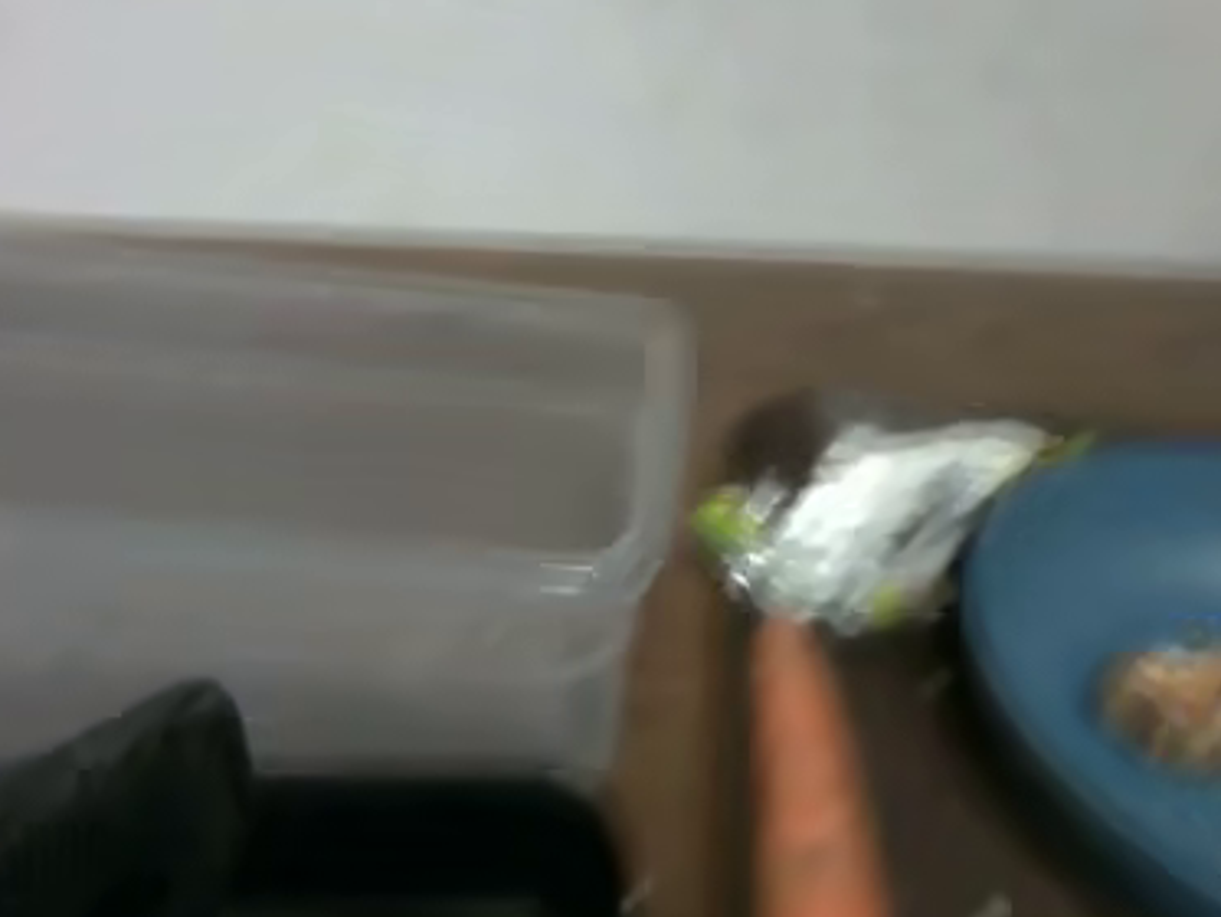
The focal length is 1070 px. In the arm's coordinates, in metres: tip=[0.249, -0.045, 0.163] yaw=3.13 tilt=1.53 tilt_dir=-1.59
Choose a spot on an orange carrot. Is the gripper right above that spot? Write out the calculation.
Orange carrot: at (820, 853)
Spot straight below the gripper: below the image
Offset right in the image ≈ 0.033 m
Offset up in the image ≈ 0.100 m
Image right, in the arm's axes = (cos(yaw), sin(yaw)) = (cos(3.13), sin(3.13)) = (-1.000, 0.012)
Image up, in the arm's axes = (-sin(yaw), cos(yaw)) = (-0.012, -1.000)
Move = offset right · image right + offset up · image up = 0.033 · (-1.000, 0.012) + 0.100 · (-0.012, -1.000) = (-0.034, -0.100) m
New position = tip + move = (0.249, -0.045) + (-0.034, -0.100) = (0.215, -0.145) m
Length of the move = √((-0.034)² + (-0.100)²) = 0.106 m
Lined up (within 0.02 m)? 0.106 ≥ 0.02, so no
